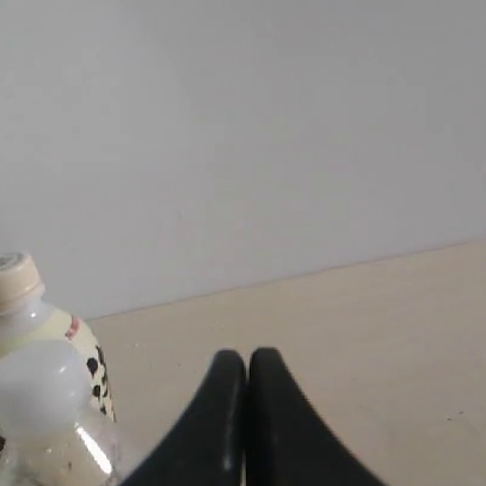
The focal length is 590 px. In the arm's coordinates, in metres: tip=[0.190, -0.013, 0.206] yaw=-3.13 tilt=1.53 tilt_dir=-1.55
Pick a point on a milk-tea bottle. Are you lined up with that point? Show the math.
Milk-tea bottle: at (20, 331)
Spot straight below the gripper: below the picture
Offset right in the picture: about -0.110 m
Offset up in the picture: about 0.126 m
Picture right, in the arm's axes = (cos(yaw), sin(yaw)) = (cos(-3.13), sin(-3.13)) = (-1.000, -0.012)
Picture up, in the arm's axes = (-sin(yaw), cos(yaw)) = (0.012, -1.000)
Move = offset right * picture right + offset up * picture up = -0.110 * (-1.000, -0.012) + 0.126 * (0.012, -1.000) = (0.112, -0.125) m
New position = tip + move = (0.190, -0.013) + (0.112, -0.125) = (0.302, -0.138) m
Length of the move = sqrt(0.112^2 + (-0.125)^2) = 0.168 m
Lined up (within 0.02 m)? 0.168 >= 0.02, so no
